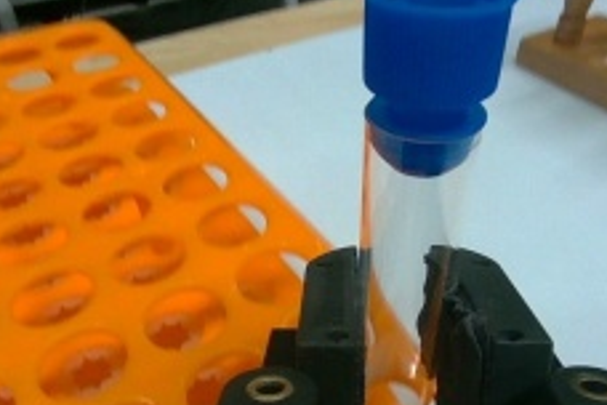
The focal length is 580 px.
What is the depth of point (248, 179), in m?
0.162
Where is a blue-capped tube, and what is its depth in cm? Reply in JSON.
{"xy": [411, 67], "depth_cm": 5.3}
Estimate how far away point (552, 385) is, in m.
0.072
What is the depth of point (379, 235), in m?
0.069
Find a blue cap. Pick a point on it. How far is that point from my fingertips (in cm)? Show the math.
Where the fingertips would meet: at (392, 318), depth ≈ 11.4 cm
Blue cap: at (453, 41), depth ≈ 5.0 cm
Ahead = object depth − fingertip depth = 5.0 − 11.4 = -6.4 cm
Right of the fingertips ≈ 0.0 cm
Down from the fingertips ≈ -2.8 cm
Straight-line distance = √(ahead² + right² + down²) = √((-6.4)² + 0.0² + (-2.8)²) = 7.0 cm
